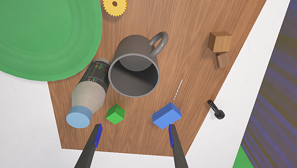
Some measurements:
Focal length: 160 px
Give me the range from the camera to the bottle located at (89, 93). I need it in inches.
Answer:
Roughly 9in.
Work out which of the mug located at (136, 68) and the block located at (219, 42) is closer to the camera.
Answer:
I'd say the block.
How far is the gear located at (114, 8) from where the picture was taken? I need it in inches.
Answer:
It's about 10in away.
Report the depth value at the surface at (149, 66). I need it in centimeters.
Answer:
About 33cm from the camera.
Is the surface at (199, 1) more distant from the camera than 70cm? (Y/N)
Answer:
N
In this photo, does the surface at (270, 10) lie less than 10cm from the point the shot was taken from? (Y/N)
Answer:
N
